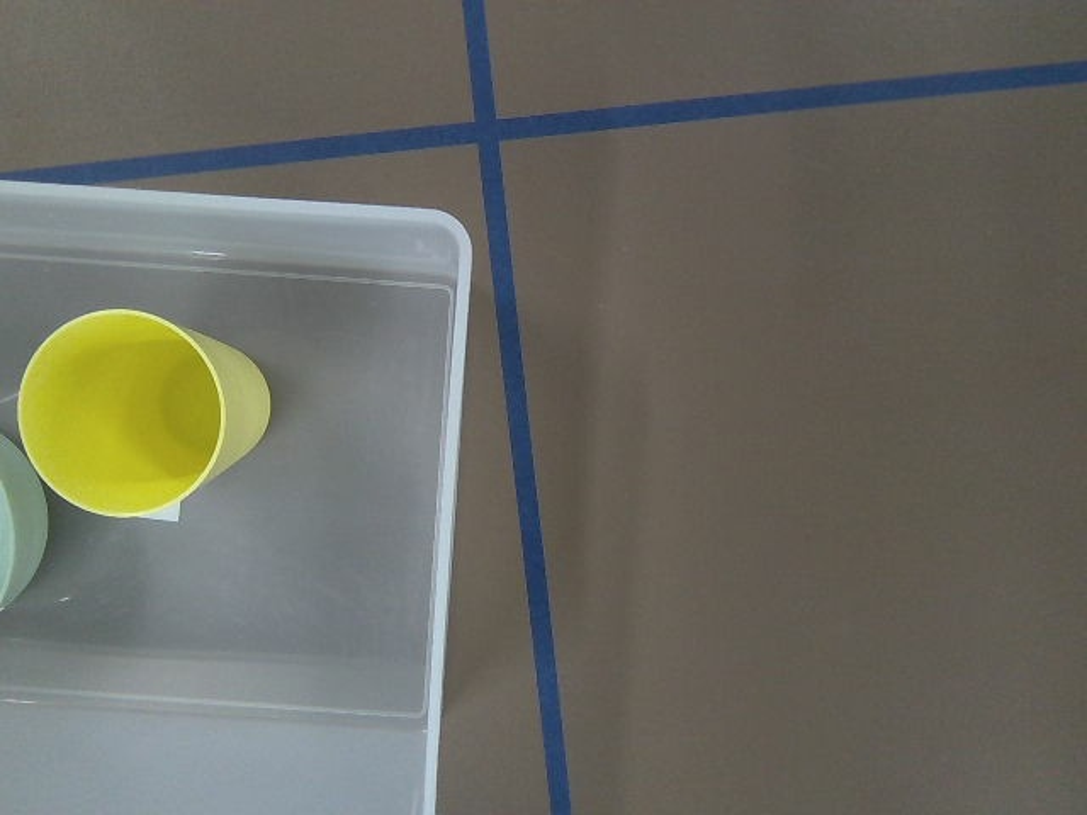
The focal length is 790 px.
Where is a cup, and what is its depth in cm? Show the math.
Position in the image: (128, 415)
Edge pixels: (100, 515), (176, 324)
Span in the image = sqrt((176 - 100)^2 + (515 - 324)^2) = 206 px
Actual span ≈ 8.4 cm
Depth = focal length * actual span / span in the image = 790 * 8.4 / 206 = 32.2 cm
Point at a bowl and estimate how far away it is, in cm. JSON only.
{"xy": [16, 527], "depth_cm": 34.1}
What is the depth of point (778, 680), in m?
0.382
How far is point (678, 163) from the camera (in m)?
0.369
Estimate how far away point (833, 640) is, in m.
0.381
